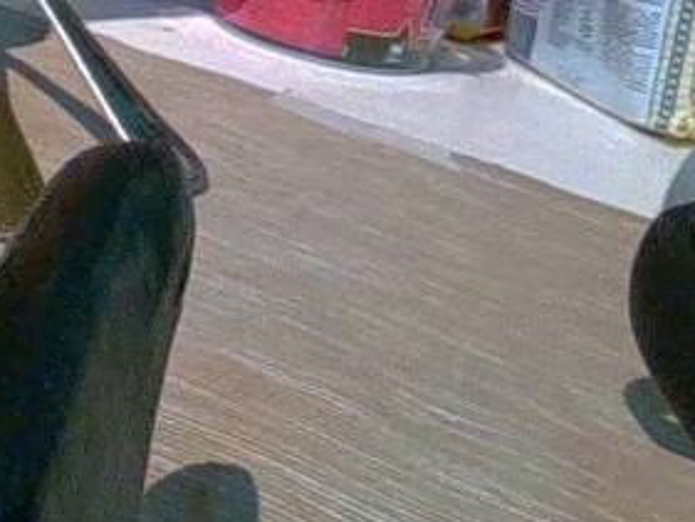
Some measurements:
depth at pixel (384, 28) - 0.407 m
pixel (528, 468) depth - 0.171 m
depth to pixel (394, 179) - 0.287 m
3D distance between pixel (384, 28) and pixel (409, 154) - 0.114 m
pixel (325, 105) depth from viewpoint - 0.351 m
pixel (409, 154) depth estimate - 0.312 m
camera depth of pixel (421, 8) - 0.409 m
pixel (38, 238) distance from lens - 0.081 m
